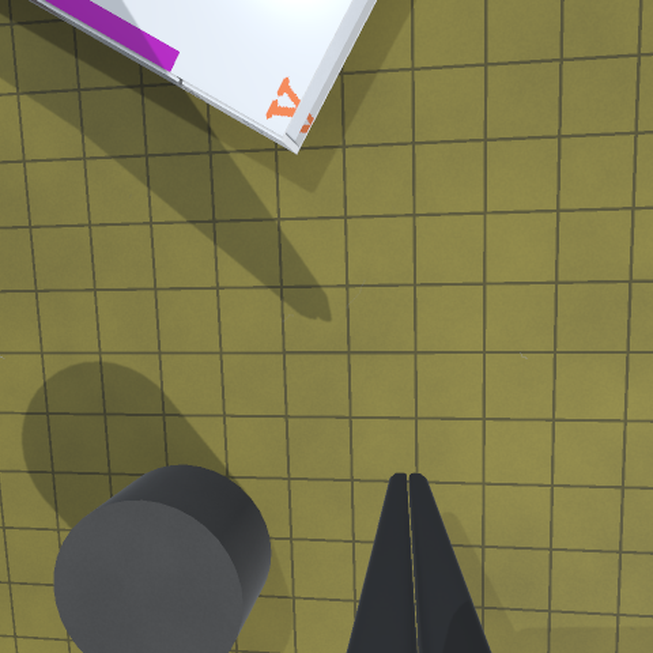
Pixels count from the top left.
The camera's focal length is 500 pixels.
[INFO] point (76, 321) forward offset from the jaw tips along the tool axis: 5.0 centimetres
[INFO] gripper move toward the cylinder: Left: 6.7 centimetres, then down: 3.2 centimetres, then back: 0.2 centimetres
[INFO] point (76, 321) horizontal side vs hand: Left
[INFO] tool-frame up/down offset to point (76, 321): Up: 1.7 centimetres
